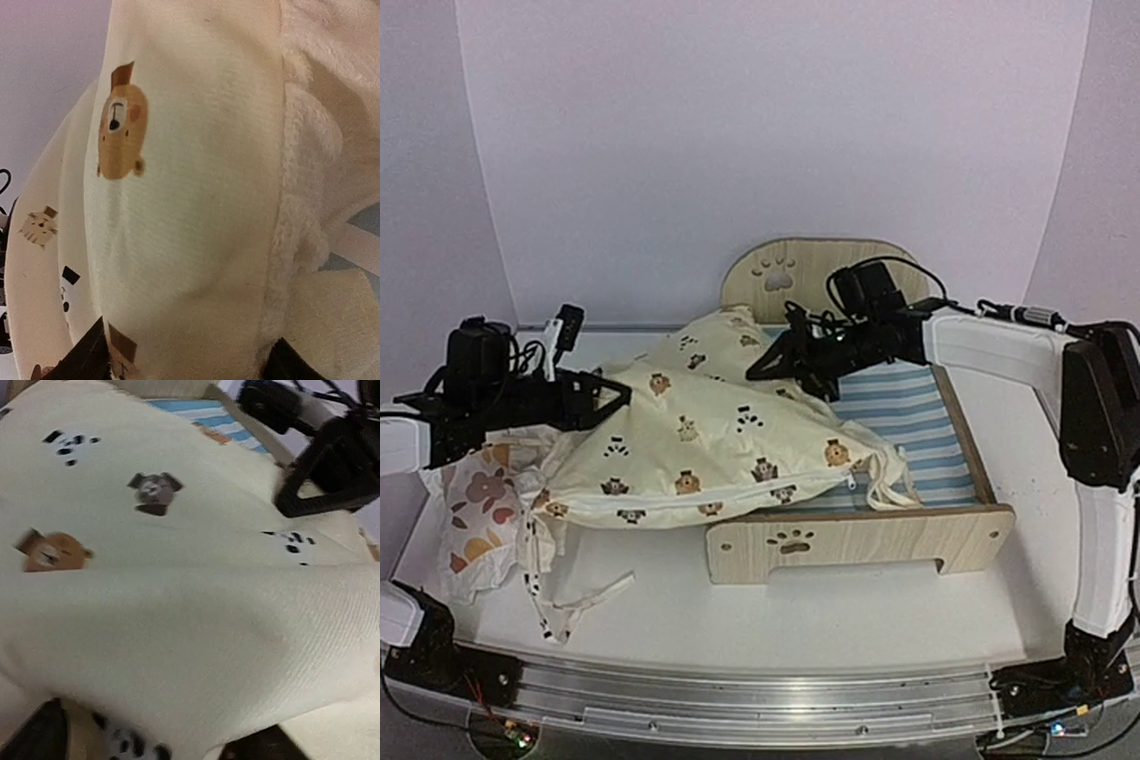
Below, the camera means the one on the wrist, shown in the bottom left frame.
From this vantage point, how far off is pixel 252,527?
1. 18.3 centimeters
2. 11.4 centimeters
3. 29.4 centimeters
1. 18.3 centimeters
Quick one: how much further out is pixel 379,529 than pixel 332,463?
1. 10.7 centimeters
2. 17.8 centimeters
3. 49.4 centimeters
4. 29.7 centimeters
3. 49.4 centimeters
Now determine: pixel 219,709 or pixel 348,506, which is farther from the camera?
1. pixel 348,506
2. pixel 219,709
1. pixel 348,506
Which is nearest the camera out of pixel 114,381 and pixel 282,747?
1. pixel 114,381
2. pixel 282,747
2. pixel 282,747
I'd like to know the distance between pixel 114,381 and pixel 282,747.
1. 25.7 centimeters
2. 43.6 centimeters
2. 43.6 centimeters
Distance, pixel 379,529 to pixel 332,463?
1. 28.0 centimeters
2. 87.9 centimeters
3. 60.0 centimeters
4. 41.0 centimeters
3. 60.0 centimeters
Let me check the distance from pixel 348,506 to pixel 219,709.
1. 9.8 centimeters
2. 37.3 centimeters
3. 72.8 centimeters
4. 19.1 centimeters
4. 19.1 centimeters
